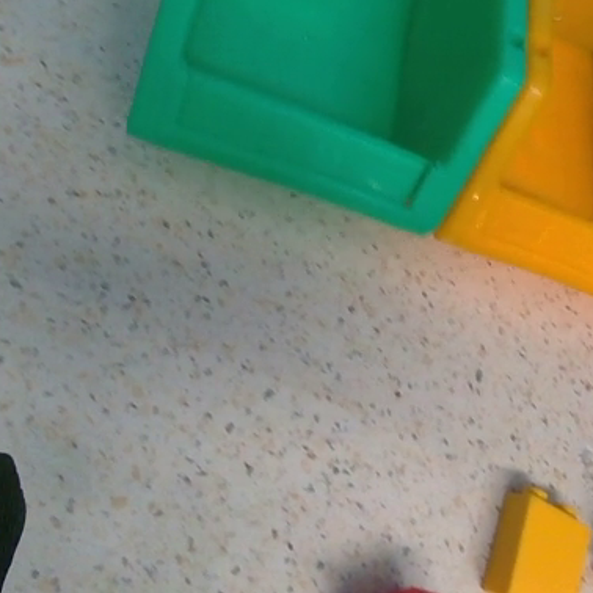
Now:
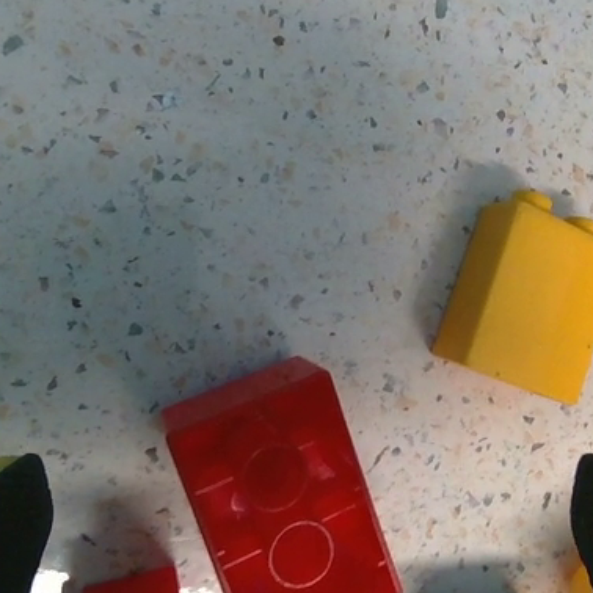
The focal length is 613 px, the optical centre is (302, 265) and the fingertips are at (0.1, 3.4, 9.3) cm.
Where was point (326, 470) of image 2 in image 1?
out of view
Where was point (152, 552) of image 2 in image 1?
out of view
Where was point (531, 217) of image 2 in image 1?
[537, 504]
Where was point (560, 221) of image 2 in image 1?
[552, 506]
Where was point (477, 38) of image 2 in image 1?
[498, 392]
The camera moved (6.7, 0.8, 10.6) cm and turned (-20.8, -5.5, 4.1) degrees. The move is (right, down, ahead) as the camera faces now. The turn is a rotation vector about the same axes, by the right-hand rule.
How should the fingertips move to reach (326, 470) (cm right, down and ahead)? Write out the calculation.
In image 1: out of view, so can't triangulate
Depth: about 11.4 cm
Right of the camera = (x - centre x) * depth / focal length = (326 - 302) * 11.4 / 613 = 0.4 cm
Down from the camera = (y - centre y) * depth / focal length = (470 - 265) * 11.4 / 613 = 3.8 cm
Offset = (right, down, depth) - fingertips = (0.4, 3.8, 11.4) - (0.1, 3.4, 9.3) = (0.3, 0.4, 2.1) cm
Between the fingers? no
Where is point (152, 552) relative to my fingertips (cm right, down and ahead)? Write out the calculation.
In image 1: out of view, so can't triangulate
Depth: about 12.8 cm
Right of the camera = (x - centre x) * depth / focal length = (152 - 302) * 12.8 / 613 = -3.1 cm
Down from the camera = (y - centre y) * depth / focal length = (552 - 265) * 12.8 / 613 = 6.0 cm
Offset = (right, down, depth) - fingertips = (-3.1, 6.0, 12.8) - (0.1, 3.4, 9.3) = (-3.2, 2.6, 3.5) cm
Between the fingers? no
